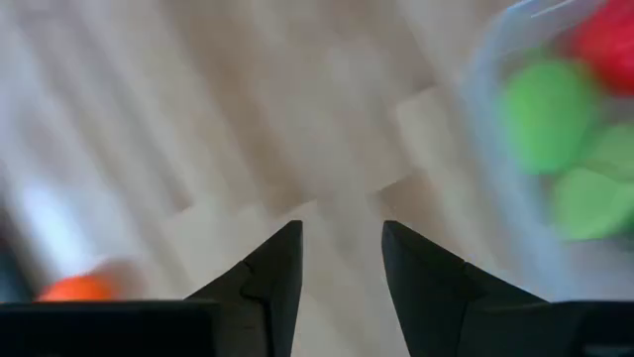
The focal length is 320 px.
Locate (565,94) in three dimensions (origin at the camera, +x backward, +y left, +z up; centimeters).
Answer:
(-17.5, -13.6, 4.8)

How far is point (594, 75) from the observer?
0.19m

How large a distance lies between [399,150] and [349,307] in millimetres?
134

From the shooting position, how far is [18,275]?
295 millimetres

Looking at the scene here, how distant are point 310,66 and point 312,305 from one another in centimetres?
19.3

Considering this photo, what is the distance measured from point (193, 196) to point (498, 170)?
0.24 meters

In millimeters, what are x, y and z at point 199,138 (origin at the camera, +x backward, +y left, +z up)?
(-263, 98, 36)

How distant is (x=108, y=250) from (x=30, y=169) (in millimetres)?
103

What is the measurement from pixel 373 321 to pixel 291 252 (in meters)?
0.21

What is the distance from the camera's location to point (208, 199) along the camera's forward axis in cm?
26.9

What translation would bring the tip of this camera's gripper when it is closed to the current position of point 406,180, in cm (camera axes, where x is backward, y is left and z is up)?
(-13.5, -5.7, 2.0)

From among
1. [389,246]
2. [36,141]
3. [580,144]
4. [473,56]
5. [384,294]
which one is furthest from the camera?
[36,141]

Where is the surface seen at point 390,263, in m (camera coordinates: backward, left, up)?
(-0.096, -0.021, -0.024)

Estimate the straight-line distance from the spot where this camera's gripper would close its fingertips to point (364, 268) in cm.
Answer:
15.9

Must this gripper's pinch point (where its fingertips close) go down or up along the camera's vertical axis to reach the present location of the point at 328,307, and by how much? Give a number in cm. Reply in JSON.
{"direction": "down", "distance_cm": 8.6}

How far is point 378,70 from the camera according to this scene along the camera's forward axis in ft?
0.78

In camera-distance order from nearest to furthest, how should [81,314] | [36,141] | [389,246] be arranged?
[81,314] < [389,246] < [36,141]

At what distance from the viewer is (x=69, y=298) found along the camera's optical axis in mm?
265

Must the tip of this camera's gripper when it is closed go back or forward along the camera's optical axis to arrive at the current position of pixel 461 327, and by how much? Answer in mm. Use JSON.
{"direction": "back", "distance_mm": 49}

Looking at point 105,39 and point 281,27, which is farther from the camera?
point 105,39

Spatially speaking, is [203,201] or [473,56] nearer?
[473,56]

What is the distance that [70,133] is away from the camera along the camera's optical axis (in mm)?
278

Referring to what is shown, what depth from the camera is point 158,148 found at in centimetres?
26.9

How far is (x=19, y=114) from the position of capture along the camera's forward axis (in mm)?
283

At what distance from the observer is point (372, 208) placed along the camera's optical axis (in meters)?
0.25

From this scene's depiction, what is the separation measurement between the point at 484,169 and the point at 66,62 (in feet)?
1.15

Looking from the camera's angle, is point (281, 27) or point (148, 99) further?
point (148, 99)
